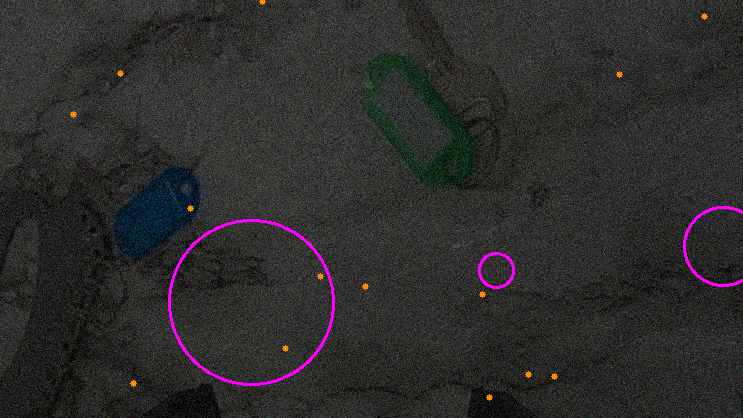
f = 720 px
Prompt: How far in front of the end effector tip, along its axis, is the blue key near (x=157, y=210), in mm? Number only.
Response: 135

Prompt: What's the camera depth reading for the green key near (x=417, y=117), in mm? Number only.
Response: 225

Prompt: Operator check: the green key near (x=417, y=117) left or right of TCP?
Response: right

